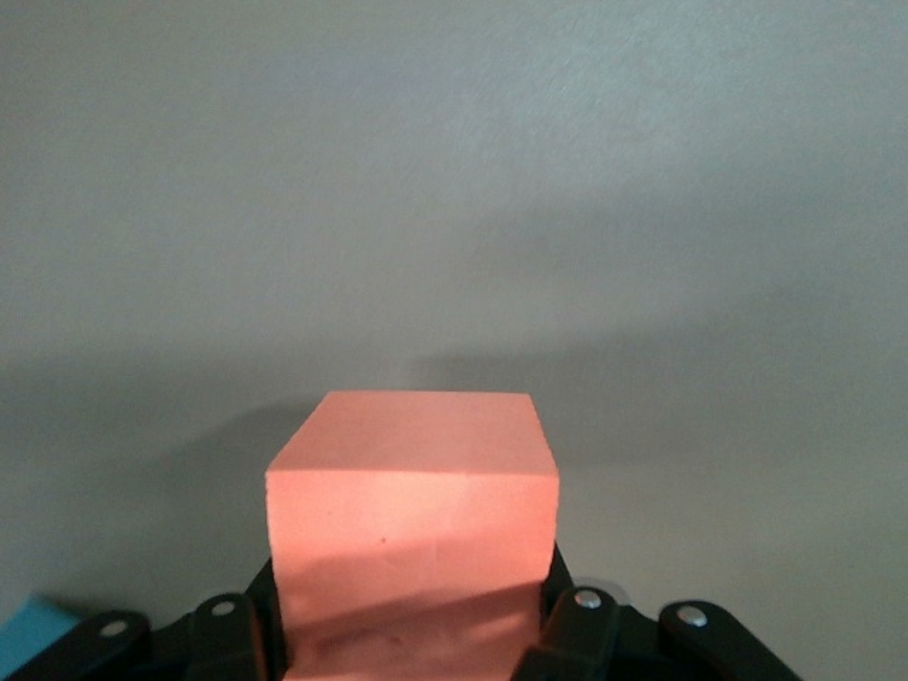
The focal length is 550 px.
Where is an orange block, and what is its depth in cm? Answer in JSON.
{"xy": [414, 500], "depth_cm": 11.4}
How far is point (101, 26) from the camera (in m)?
0.193
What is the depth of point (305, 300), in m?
0.222
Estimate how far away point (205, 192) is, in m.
0.208
